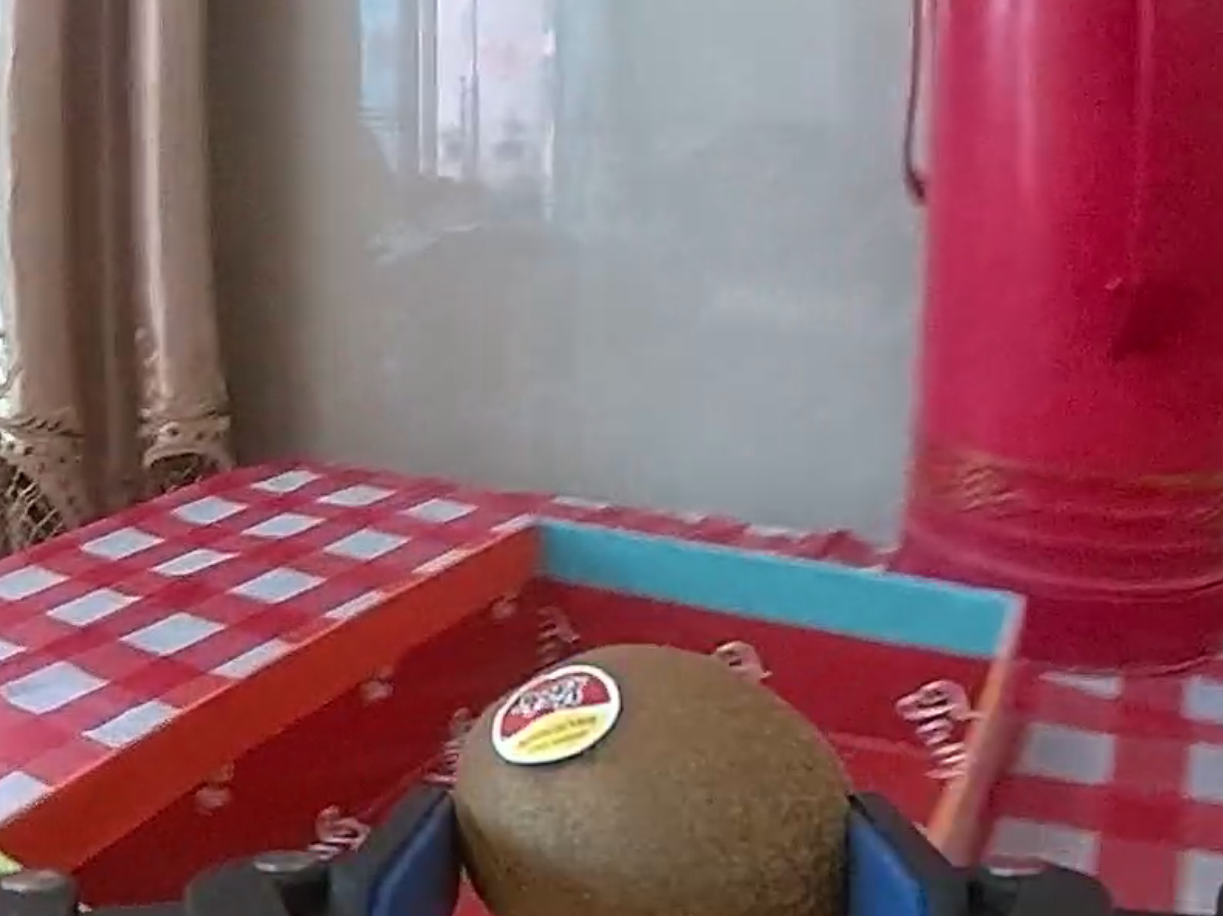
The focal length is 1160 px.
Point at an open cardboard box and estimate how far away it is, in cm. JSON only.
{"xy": [771, 582], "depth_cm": 35.7}
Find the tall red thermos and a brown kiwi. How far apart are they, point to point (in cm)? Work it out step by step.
Tall red thermos: pixel (1090, 217), depth: about 35.9 cm
Brown kiwi: pixel (663, 837), depth: about 11.6 cm
Difference in the image plane: about 20.2 cm
Depth difference = 35.9 - 11.6 = 24.3 cm
Distance = sqrt(difference in the image plane^2 + depth difference^2) = sqrt(20.2^2 + 24.3^2) = 31.6 cm
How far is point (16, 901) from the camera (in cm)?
8.1
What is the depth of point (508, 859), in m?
0.121
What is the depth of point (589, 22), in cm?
57.7
